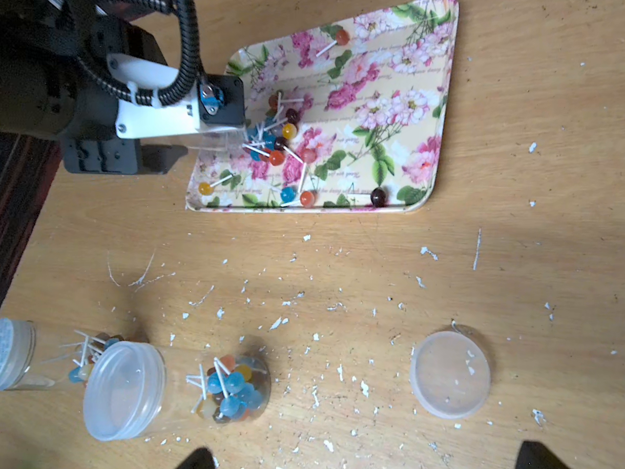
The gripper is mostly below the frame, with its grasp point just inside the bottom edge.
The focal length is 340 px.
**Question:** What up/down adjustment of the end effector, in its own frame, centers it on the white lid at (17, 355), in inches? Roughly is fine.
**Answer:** Shift 4 inches down.

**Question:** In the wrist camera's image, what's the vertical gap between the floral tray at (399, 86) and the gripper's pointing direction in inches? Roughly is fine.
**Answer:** 3 inches up relative to the gripper axis.

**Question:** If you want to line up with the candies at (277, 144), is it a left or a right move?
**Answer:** I'd say left.

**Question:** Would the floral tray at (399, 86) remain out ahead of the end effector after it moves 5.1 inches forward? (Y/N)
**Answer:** Y.

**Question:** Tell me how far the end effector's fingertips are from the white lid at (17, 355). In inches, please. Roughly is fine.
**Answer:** About 13 inches.

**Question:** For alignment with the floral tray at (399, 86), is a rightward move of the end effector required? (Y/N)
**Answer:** Y.

